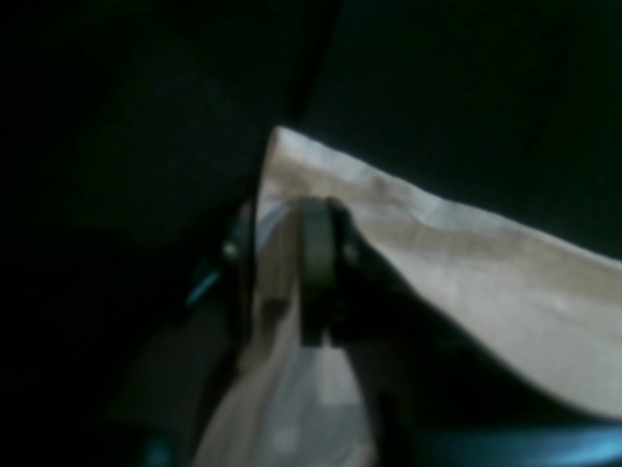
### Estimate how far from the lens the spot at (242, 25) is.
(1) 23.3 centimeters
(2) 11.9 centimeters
(2)

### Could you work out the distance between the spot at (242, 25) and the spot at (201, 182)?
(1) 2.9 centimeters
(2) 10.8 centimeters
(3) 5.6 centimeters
(3)

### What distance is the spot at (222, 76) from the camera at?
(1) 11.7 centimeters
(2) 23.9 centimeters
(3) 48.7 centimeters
(1)

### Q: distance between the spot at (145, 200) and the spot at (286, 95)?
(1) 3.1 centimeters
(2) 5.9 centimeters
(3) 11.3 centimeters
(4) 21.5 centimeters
(2)

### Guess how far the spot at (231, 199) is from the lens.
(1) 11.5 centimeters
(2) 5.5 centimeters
(1)

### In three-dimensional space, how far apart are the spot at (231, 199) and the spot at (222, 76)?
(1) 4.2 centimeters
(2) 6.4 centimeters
(1)

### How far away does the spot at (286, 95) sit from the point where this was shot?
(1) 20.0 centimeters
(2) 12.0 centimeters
(2)

